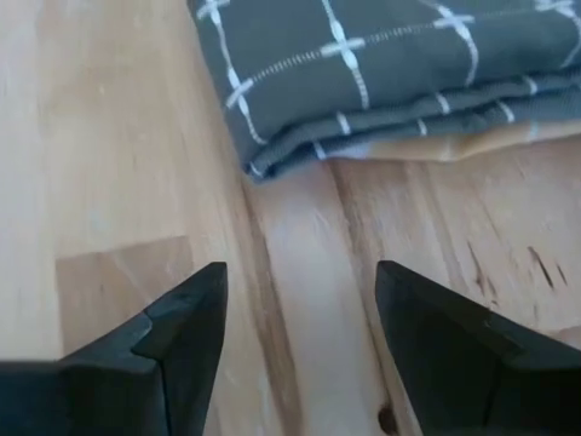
Work out how much the end effector should move sideways and vertically to point at the grey towel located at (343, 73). 0.4 inches right, then 2.2 inches up
How far forward of the tool tip is the grey towel, along the tool axis? 0.7 inches
